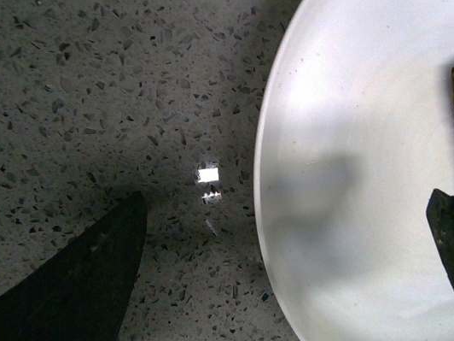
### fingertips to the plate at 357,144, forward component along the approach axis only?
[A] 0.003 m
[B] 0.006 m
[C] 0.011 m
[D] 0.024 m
D

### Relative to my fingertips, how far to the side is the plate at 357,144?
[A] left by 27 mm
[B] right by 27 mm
B

